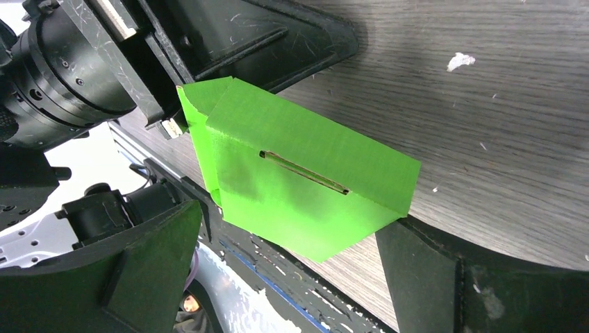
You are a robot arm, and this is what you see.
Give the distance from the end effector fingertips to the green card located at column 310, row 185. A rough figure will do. 4 cm
